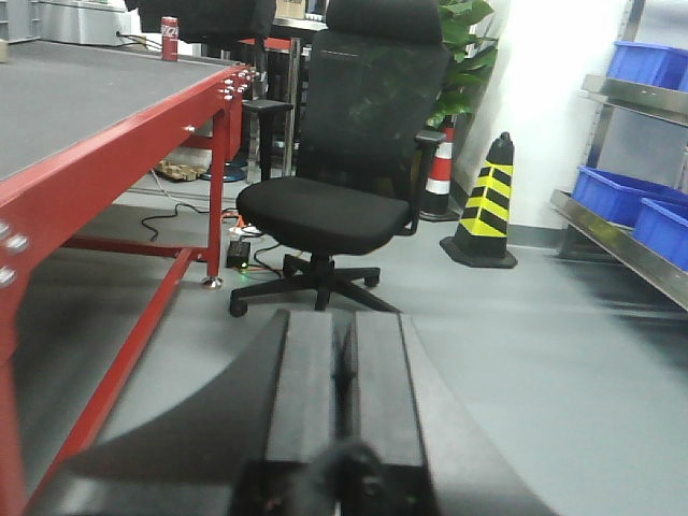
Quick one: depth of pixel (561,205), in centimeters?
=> 252.3
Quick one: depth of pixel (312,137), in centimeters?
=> 191.5
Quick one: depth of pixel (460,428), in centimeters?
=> 8.3
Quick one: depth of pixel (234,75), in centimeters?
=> 186.1
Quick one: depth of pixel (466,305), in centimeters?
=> 211.1
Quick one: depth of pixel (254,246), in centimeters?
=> 234.7
